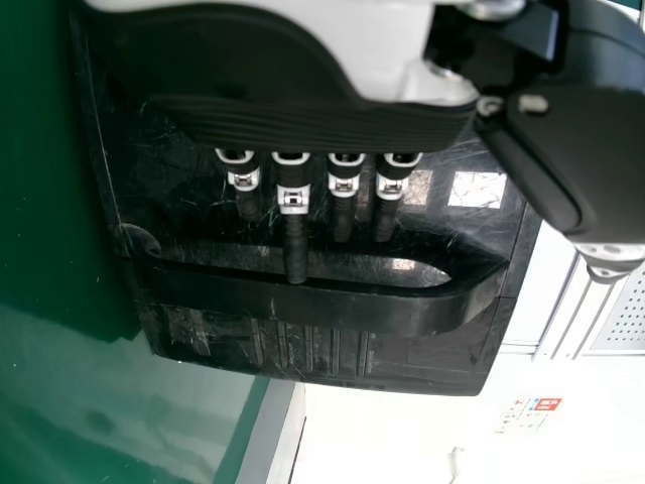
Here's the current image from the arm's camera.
From where the camera is, is point (210, 209) the more distant one compared to point (90, 351)? (yes/no) No
Given point (182, 226) and point (488, 165), return the one closer to the camera. point (488, 165)
I need to know: is point (156, 273) over 11 centimeters from the camera? (yes/no) Yes
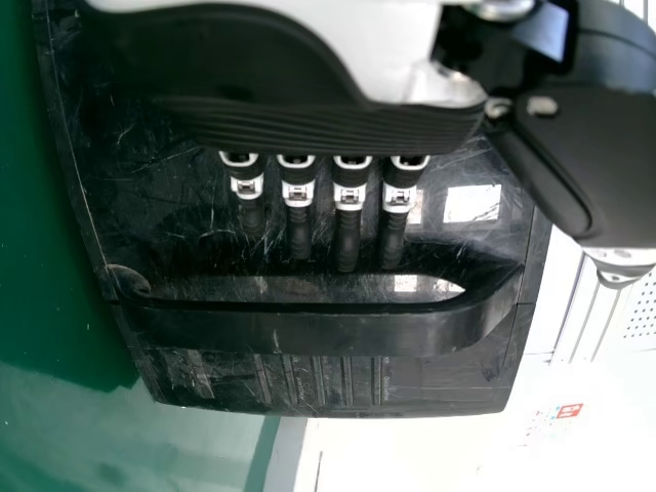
From where the camera is, is point (566, 383) the more distant one compared to point (405, 396)? (yes/no) Yes
Given point (380, 201) and point (104, 384), return the one closer to the camera. point (380, 201)
I need to know: is point (456, 206) over 30 centimeters from the camera? (yes/no) No
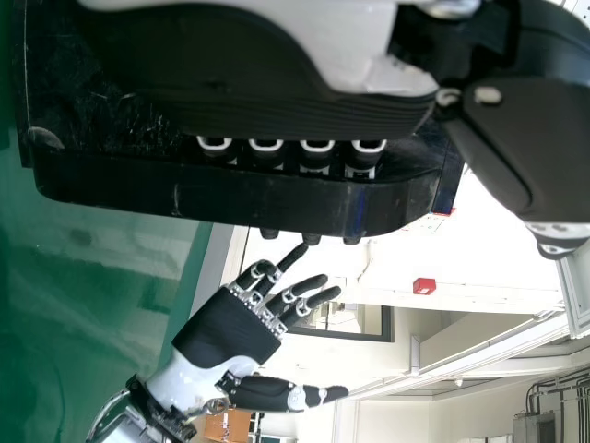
From where the camera is, is point (236, 341) the more distant one compared to point (162, 232)? (yes/no) No
Given point (418, 257) and point (230, 330), return the one closer to the camera. point (230, 330)
I need to know: is point (547, 300) over 310 centimeters from the camera? (yes/no) No
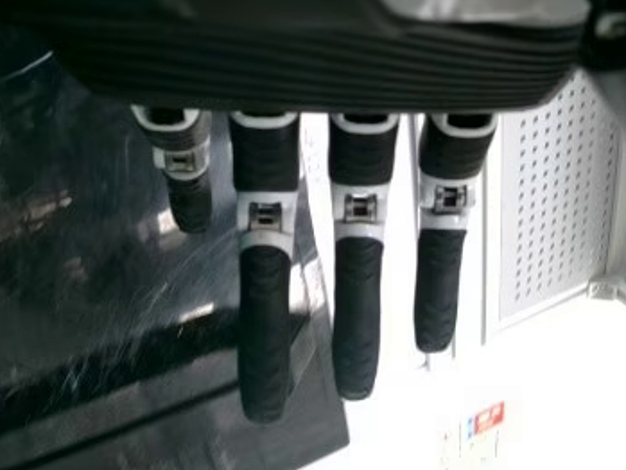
From where the camera is, is point (38, 85) the more distant one compared to point (113, 287)? (yes/no) No
Given point (528, 304) and point (535, 443), return the one closer to the camera. point (528, 304)
I need to know: is point (126, 225) over 16 centimeters from the camera? (yes/no) Yes
